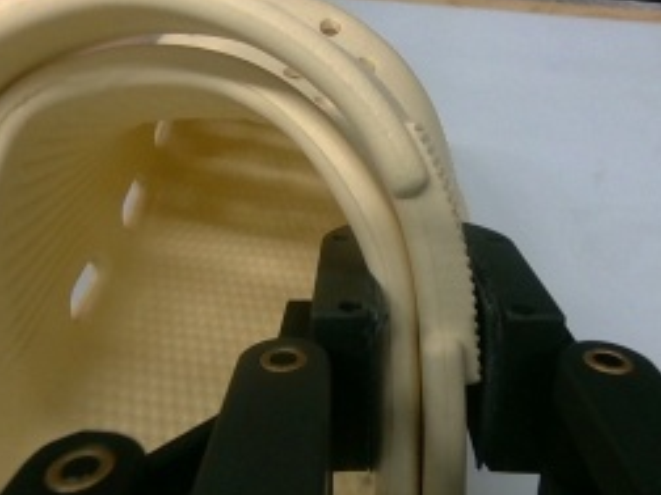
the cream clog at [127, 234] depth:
0.173 m.
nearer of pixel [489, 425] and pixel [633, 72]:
Pixel [489, 425].
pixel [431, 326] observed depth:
0.080 m.
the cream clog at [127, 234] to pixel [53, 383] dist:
0.054 m.
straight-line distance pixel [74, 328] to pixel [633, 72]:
0.289 m.
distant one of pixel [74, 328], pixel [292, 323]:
Pixel [74, 328].
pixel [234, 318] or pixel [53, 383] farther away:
Pixel [234, 318].
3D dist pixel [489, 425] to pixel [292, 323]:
0.031 m.
